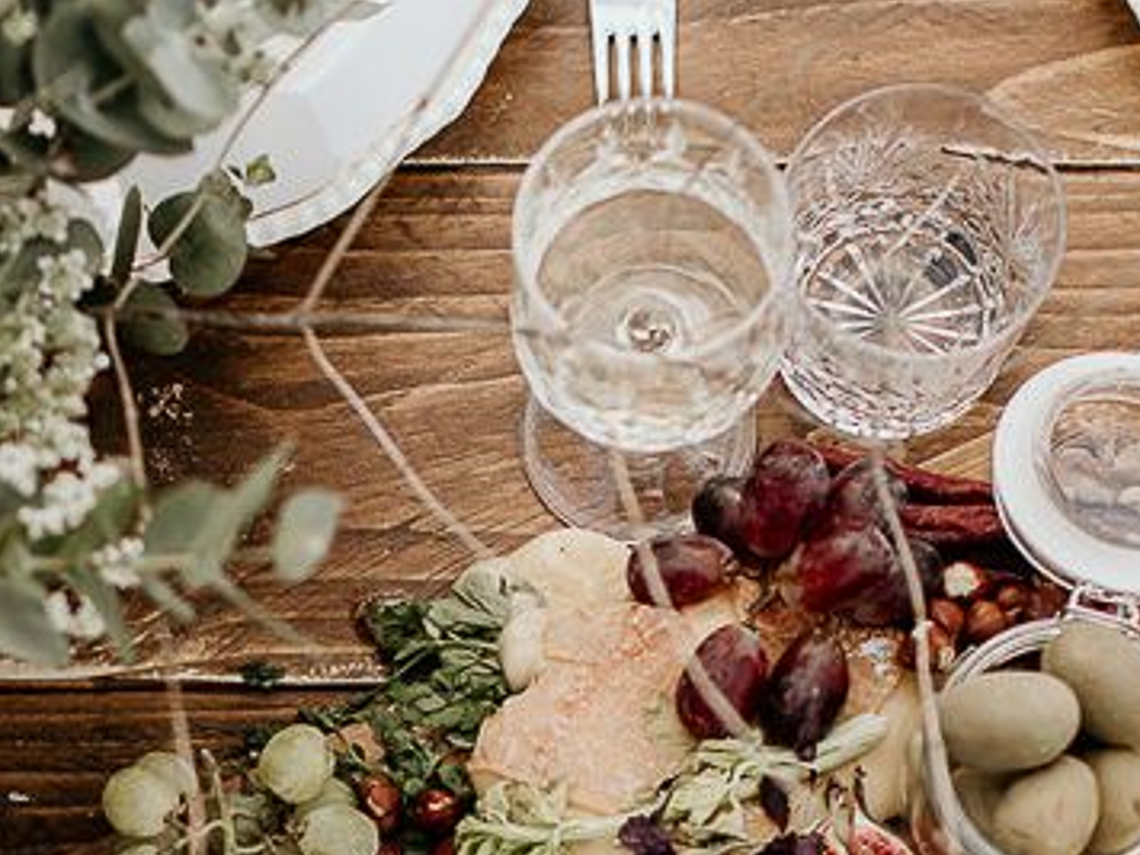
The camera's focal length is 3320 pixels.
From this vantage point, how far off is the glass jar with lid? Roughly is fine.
approx. 81 cm

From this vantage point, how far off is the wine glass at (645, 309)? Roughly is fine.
approx. 82 cm

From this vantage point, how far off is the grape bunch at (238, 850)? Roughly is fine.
approx. 81 cm

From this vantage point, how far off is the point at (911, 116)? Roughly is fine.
approx. 82 cm

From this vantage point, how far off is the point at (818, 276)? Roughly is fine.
approx. 84 cm

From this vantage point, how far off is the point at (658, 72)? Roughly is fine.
approx. 84 cm

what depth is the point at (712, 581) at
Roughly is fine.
approx. 81 cm

